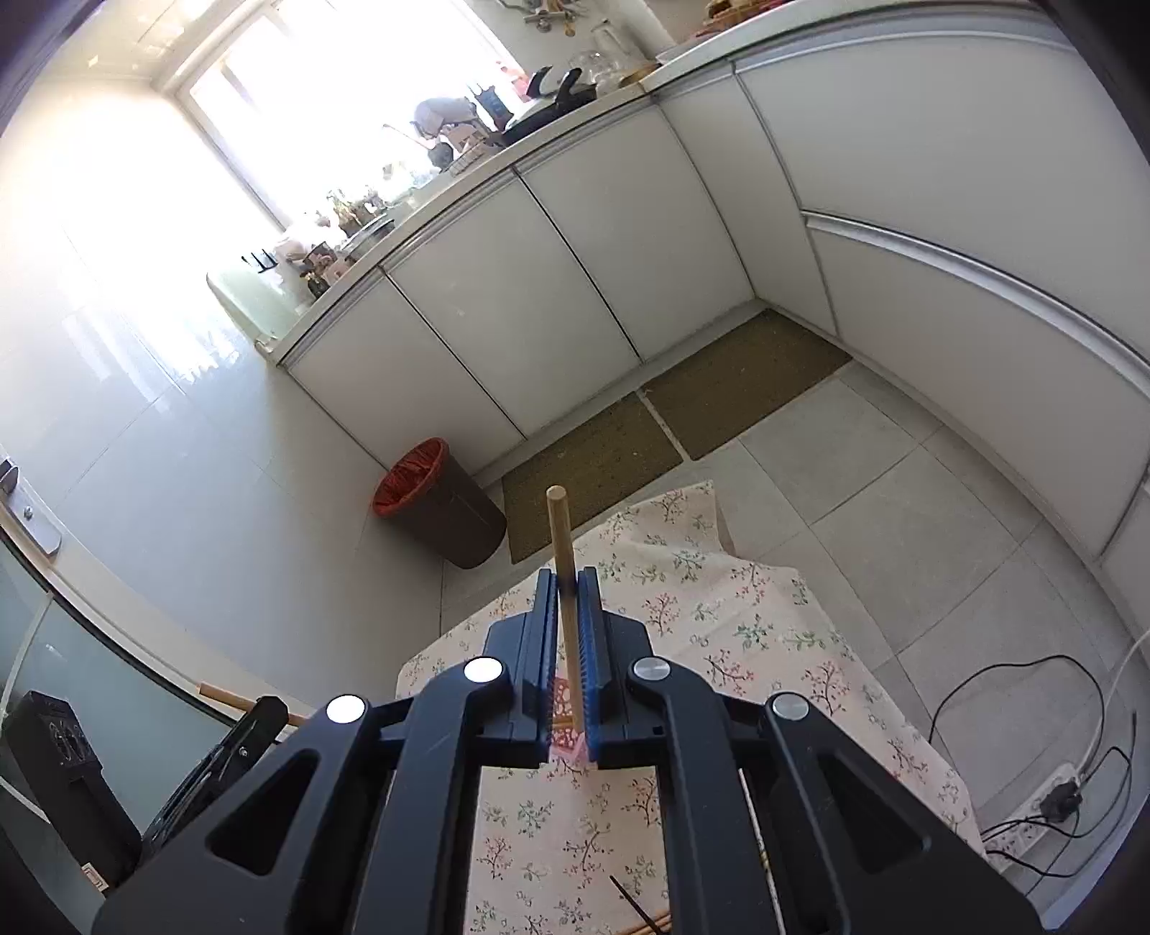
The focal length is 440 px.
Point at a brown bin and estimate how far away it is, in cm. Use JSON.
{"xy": [429, 495], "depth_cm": 102.8}
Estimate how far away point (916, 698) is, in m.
0.42
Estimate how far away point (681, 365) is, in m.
1.27
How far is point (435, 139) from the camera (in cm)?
120.3
